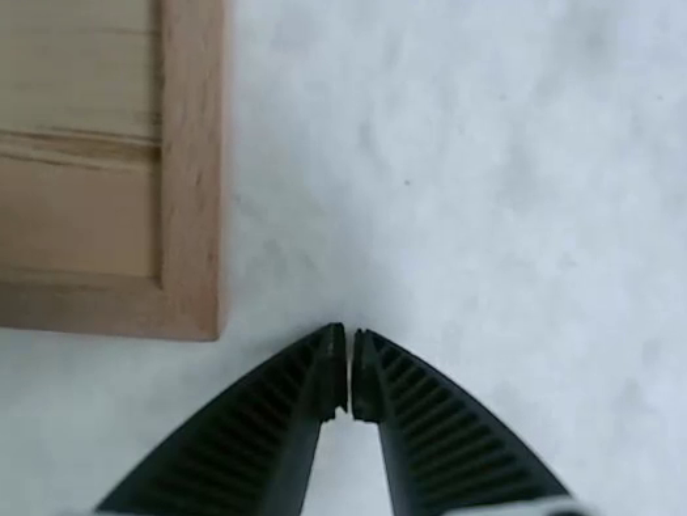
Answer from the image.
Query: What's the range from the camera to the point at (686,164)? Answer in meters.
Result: roughly 0.109m
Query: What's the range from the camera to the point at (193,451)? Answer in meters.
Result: roughly 0.090m
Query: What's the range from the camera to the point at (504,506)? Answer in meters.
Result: roughly 0.076m
